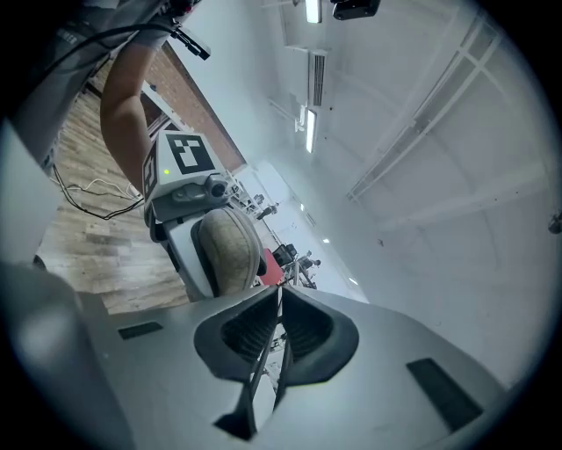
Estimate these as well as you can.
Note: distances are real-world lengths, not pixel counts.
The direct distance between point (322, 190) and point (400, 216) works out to 2.36 m.
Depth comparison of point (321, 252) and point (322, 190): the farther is point (321, 252).
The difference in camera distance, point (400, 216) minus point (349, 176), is -0.84 m.
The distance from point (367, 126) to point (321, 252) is 8.24 m.
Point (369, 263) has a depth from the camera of 3.58 m.
